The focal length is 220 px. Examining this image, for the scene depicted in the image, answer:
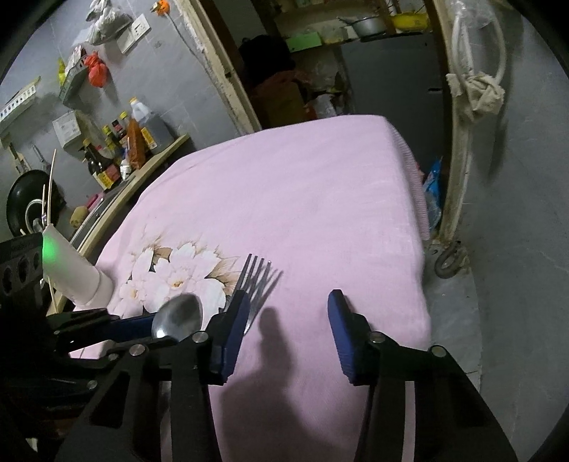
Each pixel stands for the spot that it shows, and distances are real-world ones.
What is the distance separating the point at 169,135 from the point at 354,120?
0.67m

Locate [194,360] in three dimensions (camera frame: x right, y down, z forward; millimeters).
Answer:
(-32, 42, 63)

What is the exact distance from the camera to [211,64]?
0.48 m

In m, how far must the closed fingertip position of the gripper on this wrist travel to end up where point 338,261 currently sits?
0.04

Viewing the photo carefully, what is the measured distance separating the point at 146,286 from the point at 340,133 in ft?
0.97

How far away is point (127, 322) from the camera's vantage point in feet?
0.42

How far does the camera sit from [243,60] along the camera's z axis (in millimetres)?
561

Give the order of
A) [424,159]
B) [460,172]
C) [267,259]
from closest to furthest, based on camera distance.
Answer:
[267,259] → [460,172] → [424,159]

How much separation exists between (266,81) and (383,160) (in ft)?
4.70

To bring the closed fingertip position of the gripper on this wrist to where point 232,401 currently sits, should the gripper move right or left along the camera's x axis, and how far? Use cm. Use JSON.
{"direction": "left", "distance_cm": 3.1}

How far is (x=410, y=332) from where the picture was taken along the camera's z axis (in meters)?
0.10

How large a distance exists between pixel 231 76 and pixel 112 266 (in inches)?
24.49

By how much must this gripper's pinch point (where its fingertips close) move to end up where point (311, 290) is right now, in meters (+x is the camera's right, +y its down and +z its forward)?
(0.015, -0.005, 0.005)

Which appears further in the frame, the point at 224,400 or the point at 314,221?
the point at 314,221

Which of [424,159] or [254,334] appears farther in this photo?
[424,159]

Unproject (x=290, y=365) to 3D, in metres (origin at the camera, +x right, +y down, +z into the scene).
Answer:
(0.002, 0.068, 0.105)

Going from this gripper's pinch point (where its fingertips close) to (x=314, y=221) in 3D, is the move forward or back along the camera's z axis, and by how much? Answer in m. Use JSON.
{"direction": "forward", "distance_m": 0.044}

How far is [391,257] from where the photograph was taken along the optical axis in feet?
0.42

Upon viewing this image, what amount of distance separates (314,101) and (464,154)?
1.14 m

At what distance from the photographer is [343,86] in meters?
1.12

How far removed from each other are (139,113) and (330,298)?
0.85 meters

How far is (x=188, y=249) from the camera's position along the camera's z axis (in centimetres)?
20.2

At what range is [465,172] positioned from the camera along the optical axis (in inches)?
21.26

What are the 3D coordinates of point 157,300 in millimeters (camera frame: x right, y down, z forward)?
(-118, 55, 170)

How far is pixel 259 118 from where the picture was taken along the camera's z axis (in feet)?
2.31

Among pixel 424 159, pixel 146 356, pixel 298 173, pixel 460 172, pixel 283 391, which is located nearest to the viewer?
pixel 146 356

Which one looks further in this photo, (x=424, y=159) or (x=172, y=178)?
(x=424, y=159)
